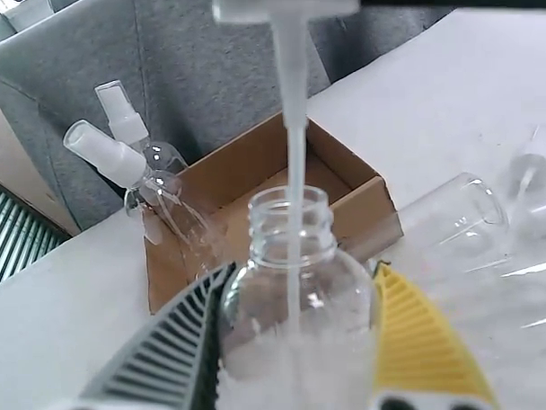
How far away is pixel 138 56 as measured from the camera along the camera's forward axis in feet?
1.398

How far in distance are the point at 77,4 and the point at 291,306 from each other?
16.38 inches

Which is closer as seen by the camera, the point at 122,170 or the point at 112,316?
the point at 122,170

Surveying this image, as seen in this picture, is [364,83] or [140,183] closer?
[140,183]

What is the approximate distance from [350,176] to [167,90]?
25.2 cm

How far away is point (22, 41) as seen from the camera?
0.411 m

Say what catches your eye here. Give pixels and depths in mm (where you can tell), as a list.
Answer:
- uncapped bottle (456,210): 255 mm
- clear open bottle (293,300)

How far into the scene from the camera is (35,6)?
5.822 ft

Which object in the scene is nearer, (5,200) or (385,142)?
(385,142)

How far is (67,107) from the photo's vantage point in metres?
0.454

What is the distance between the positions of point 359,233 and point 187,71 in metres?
0.271

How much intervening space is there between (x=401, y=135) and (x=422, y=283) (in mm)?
149

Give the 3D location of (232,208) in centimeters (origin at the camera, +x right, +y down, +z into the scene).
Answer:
(-3.6, 0.3, 36.2)

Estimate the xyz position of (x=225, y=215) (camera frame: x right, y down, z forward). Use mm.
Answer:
(-41, 9, 356)

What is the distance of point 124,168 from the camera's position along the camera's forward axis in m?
0.242

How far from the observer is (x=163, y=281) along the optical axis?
26.5 cm

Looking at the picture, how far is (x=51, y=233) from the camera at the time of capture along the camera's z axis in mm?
1006

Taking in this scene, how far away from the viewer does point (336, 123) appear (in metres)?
0.390
